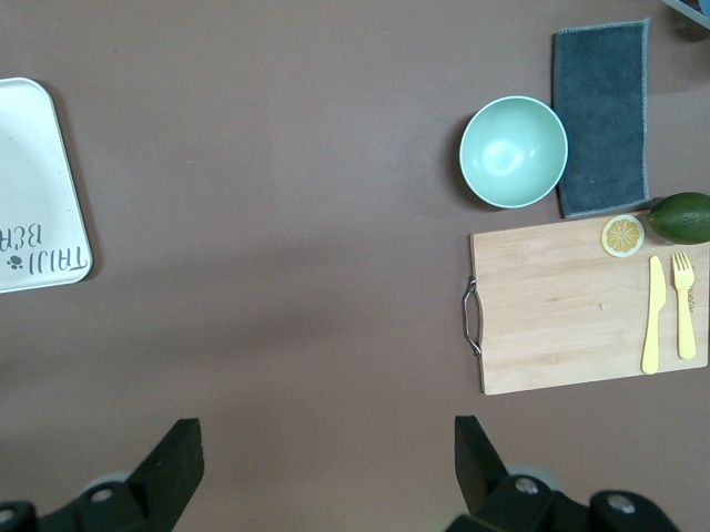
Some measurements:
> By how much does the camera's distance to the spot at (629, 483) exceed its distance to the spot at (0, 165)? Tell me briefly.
It's 0.104 metres farther away.
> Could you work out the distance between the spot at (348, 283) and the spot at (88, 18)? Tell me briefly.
0.471 metres or so.
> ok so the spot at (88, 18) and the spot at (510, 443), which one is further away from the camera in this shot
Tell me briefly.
The spot at (510, 443).
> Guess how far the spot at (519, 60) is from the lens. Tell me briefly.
0.551 metres, roughly.
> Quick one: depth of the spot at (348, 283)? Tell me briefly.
Close to 0.598 metres.
